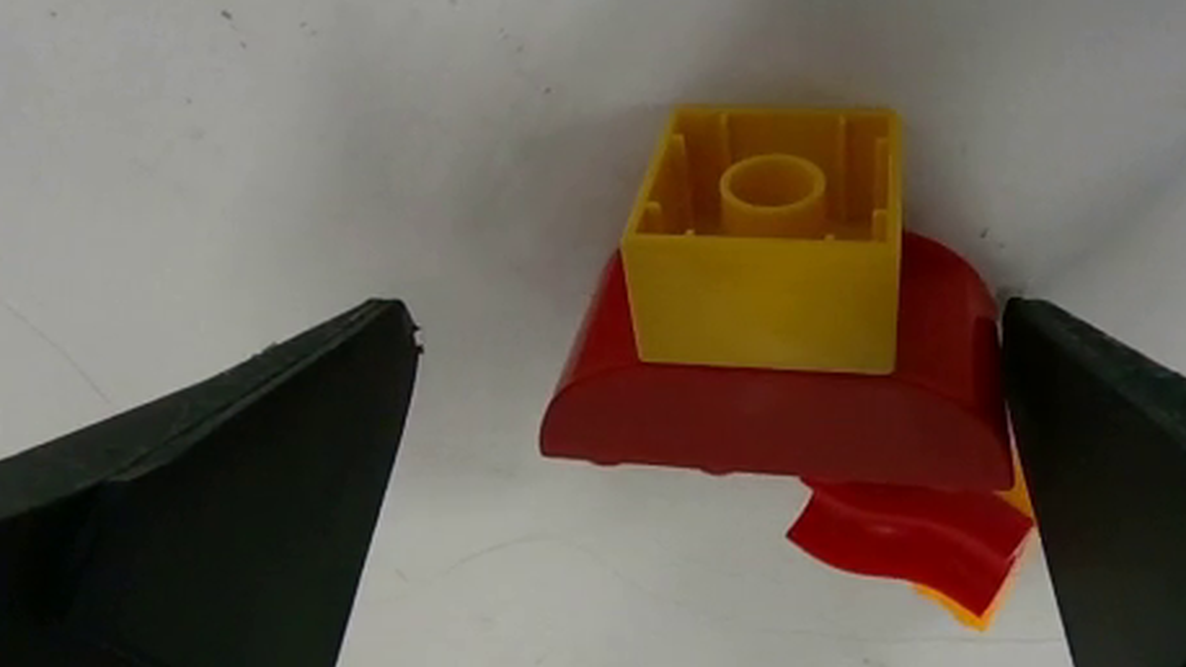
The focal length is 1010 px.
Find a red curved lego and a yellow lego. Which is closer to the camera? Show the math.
Red curved lego: at (952, 544), depth ≈ 15.6 cm
Yellow lego: at (763, 236), depth ≈ 12.0 cm
Compare the depths: 12.0 < 15.6
Answer: yellow lego
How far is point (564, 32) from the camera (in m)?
0.137
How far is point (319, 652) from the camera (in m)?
0.119
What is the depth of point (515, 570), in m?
0.208
